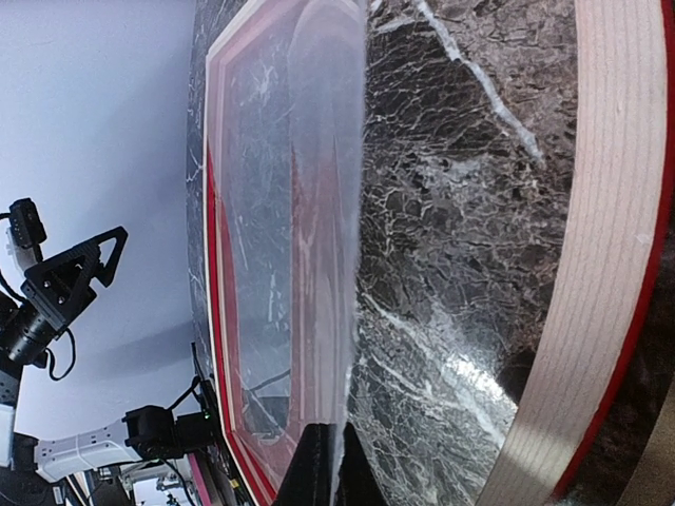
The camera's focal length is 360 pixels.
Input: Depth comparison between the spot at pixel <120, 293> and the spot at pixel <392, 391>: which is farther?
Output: spot at pixel <120, 293>
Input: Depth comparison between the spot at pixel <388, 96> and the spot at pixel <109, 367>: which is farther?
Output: spot at pixel <109, 367>
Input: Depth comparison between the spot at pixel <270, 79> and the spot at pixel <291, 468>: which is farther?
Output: spot at pixel <270, 79>
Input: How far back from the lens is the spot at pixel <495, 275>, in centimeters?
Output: 8.9
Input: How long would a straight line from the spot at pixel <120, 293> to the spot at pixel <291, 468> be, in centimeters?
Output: 67.3
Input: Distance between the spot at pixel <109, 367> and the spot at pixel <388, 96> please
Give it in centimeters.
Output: 76.9
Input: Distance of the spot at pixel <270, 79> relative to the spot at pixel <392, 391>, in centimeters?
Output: 19.1
